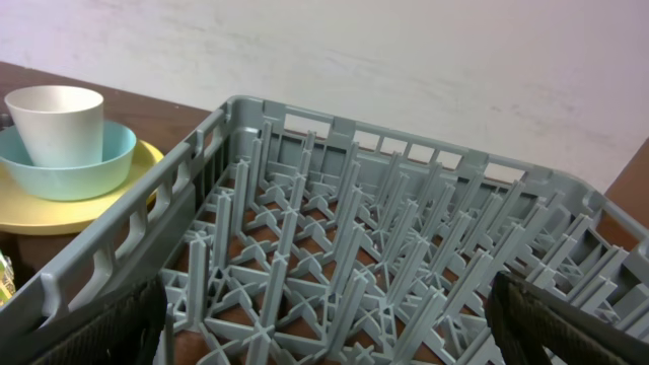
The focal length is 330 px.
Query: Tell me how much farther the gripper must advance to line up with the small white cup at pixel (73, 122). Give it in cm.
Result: Roughly 22.8cm.
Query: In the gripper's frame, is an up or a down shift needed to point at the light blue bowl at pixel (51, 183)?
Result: In gripper coordinates, pointing straight at the light blue bowl at pixel (51, 183) requires the gripper to move down.
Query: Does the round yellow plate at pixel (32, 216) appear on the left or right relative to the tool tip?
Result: It's left for the round yellow plate at pixel (32, 216).
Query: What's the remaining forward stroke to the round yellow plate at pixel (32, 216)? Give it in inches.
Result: Still 7.3in.
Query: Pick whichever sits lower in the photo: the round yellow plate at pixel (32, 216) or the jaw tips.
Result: The jaw tips are lower in the photo.
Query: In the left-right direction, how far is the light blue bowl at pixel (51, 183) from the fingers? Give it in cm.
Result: About 25.0cm to the left, I think.
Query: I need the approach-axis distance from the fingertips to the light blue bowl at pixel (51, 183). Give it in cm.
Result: 19.8cm in the pointing direction.
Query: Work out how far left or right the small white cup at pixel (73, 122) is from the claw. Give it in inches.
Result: 9.2in to the left, approximately.
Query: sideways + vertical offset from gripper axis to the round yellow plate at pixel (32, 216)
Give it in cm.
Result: The in-plane displacement from the gripper axis to the round yellow plate at pixel (32, 216) amounts to 26.6cm to the left and 8.2cm down.
